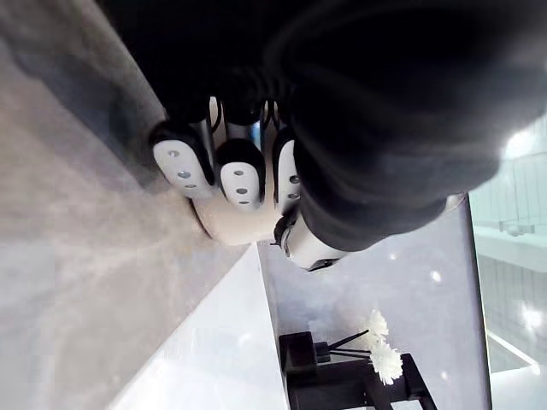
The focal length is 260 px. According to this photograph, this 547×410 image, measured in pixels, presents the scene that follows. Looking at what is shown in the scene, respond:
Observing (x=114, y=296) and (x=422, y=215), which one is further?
(x=114, y=296)

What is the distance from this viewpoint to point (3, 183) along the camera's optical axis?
6.5 centimetres

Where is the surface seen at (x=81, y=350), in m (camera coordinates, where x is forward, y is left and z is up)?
(0.060, 0.047, -0.032)

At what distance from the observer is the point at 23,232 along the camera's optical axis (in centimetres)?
6.7

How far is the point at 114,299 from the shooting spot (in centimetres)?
9.7

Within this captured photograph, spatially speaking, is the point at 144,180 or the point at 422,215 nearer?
the point at 422,215

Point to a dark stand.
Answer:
(338, 383)

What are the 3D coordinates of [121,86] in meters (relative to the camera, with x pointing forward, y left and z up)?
(0.091, 0.056, 0.045)

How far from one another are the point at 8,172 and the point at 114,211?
0.128 feet

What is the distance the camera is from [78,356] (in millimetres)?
59

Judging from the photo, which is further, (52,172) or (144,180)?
(144,180)

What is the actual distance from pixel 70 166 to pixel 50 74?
0.107ft

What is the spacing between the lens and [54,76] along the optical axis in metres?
0.062

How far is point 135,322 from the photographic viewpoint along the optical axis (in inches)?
3.24

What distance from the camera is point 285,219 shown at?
12.0 cm

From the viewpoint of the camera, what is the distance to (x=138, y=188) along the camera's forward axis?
124 mm

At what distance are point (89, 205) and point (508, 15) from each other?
11.8cm

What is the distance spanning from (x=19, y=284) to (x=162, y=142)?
56mm
